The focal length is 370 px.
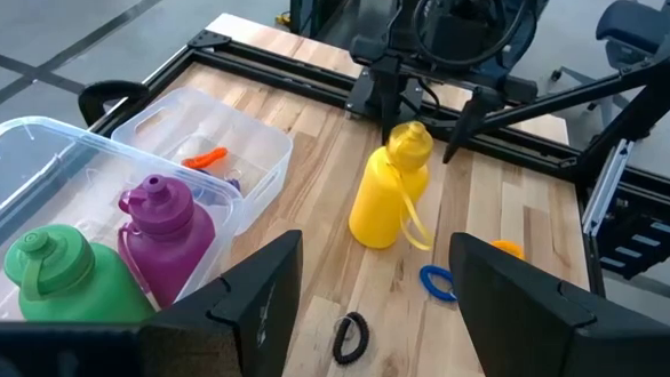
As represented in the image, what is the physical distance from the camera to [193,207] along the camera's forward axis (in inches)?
12.17

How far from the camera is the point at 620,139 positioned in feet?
1.81

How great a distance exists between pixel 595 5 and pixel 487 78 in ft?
12.80

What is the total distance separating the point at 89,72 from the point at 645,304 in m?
2.79

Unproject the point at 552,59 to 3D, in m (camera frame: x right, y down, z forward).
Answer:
(1.505, -0.888, 2.509)

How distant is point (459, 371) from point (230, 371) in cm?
43.2

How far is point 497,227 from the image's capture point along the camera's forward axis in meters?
0.55

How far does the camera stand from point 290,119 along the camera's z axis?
0.64 meters

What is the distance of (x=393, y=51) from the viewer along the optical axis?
1.165 feet

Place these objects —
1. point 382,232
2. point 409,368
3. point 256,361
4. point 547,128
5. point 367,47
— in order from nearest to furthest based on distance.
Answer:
1. point 256,361
2. point 367,47
3. point 409,368
4. point 382,232
5. point 547,128

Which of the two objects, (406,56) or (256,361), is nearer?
(256,361)

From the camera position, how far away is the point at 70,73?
6.150ft

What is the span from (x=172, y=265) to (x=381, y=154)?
0.765 ft

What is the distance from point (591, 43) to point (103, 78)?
326.6cm

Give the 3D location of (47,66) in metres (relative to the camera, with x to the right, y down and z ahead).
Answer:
(-1.449, -0.614, 1.882)

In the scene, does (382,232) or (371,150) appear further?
(371,150)

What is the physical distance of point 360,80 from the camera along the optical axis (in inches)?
27.15

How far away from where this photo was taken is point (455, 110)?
680 mm

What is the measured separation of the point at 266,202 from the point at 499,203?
36.1 cm

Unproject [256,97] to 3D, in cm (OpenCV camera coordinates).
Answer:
(-13.8, -16.1, 65.9)

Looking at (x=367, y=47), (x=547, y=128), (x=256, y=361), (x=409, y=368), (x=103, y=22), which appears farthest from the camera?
(x=103, y=22)

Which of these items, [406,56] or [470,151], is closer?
[406,56]

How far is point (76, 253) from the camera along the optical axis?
0.26m
